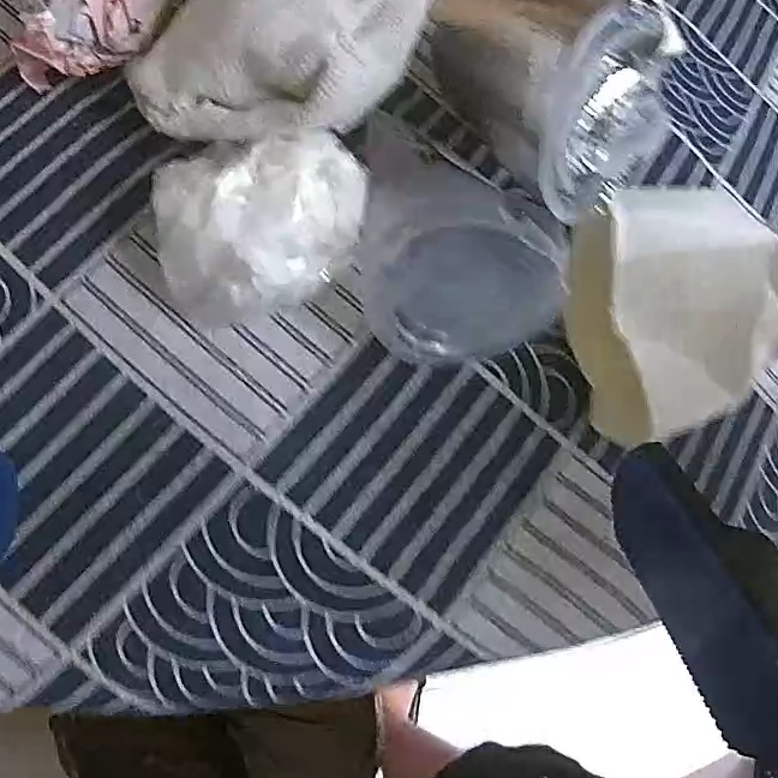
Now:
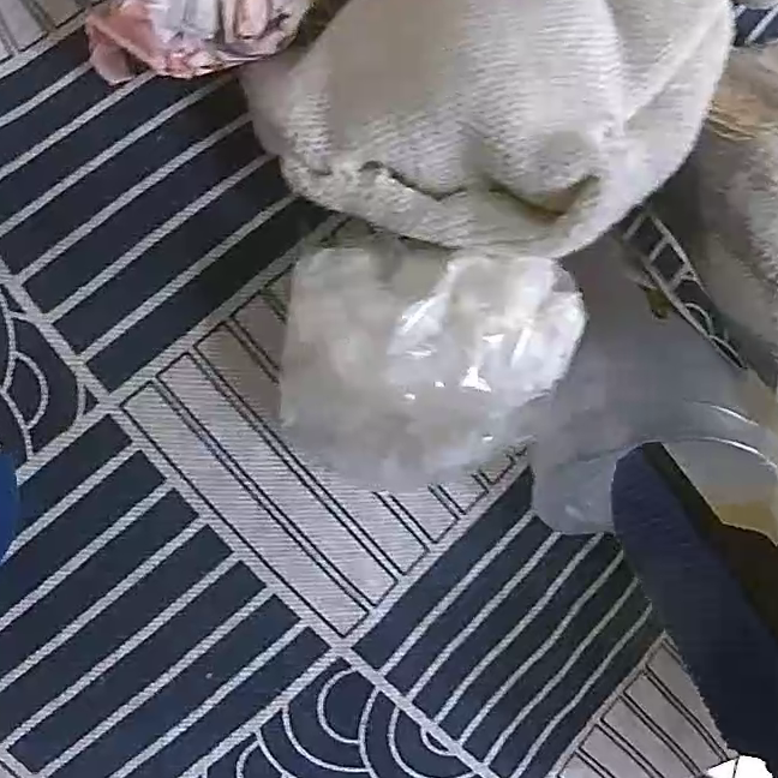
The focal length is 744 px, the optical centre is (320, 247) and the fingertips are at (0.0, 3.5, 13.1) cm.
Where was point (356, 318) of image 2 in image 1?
[193, 191]
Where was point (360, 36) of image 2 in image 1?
[182, 21]
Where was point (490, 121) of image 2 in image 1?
[256, 44]
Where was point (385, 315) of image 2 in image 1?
[209, 183]
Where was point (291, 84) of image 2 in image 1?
[145, 63]
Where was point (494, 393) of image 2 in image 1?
[293, 224]
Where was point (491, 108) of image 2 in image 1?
[256, 36]
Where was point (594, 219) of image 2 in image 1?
[339, 94]
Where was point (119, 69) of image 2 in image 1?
[41, 79]
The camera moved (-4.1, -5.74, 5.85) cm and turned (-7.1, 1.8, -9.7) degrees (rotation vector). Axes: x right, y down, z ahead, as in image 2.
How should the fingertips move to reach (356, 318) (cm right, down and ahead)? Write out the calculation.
Match in image 1: (193, 191)
Lens distortion: small
Without the rotation = (193, 191) rotated by (7.1, -1.8, 9.7) degrees = (186, 73)
Shift in y = 73 − 318 = -245 px
Pixels from centre = 73 − 247 = -174 px
Depth = (focal length × move down − pixels from centre × move ahead) / shift = (744 × (-5.74) − (-174) × 5.85) / (-245) = (-4270.56 − (-1017.9)) / (-245) = -3252.66 / (-245) = 13.3 cm
Right of the camera = (x − centre x) × depth / focal length = (356 − 320) × 13.3 / 744 = 0.6 cm
Down from the camera = (y − centre y) × depth / focal length = (318 − 247) × 13.3 / 744 = 1.3 cm
Offset = (right, down, depth) − fingertips = (0.6, 1.3, 13.3) − (0.0, 3.5, 13.1) = (0.6, -2.2, 0.2) cm
Would closing now pinch that exact spot? no
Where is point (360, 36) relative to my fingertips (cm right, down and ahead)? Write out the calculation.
Match in image 1: (182, 21)
Lens distortion: small
Without the rotation = (182, 21) rotated by (7.1, -1.8, 9.7) degrees = (201, -109)
Shift in x = 201 − 360 = -159 px
Pixels from centre = 201 − 320 = -119 px
Depth = (focal length × move right − pixels from centre × move ahead) / shift = (744 × (-4.1) − (-119) × 5.85) / (-159) = (-3050.4 − (-696.15)) / (-159) = -2354.25 / (-159) = 14.8 cm
Right of the camera = (x − centre x) × depth / focal length = (360 − 320) × 14.8 / 744 = 0.8 cm
Down from the camera = (y − centre y) × depth / focal length = (36 − 247) × 14.8 / 744 = -4.2 cm
Offset = (right, down, depth) − fingertips = (0.8, -4.2, 14.8) − (0.0, 3.5, 13.1) = (0.8, -7.7, 1.7) cm
Would closing now pinch that exact spot? no
